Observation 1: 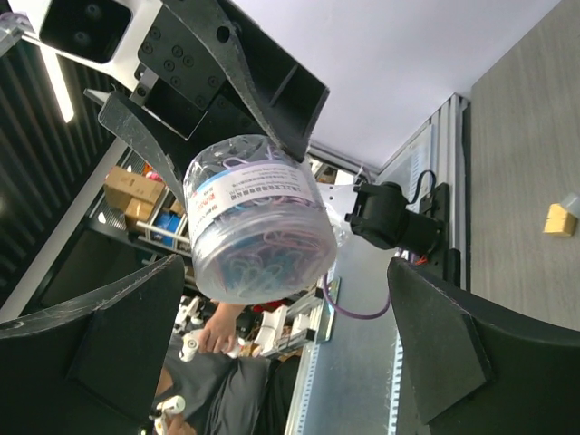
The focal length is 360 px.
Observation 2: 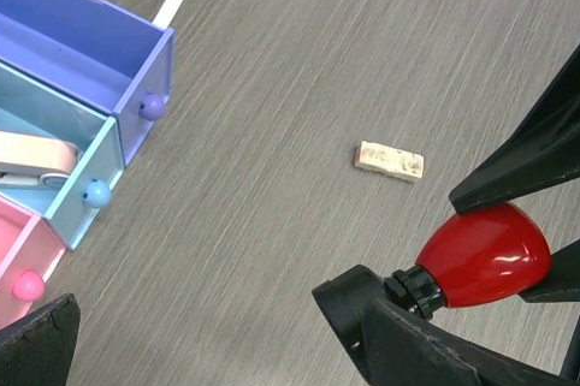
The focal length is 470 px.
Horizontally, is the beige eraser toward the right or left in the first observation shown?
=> right
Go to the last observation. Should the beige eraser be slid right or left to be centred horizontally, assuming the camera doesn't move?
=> left
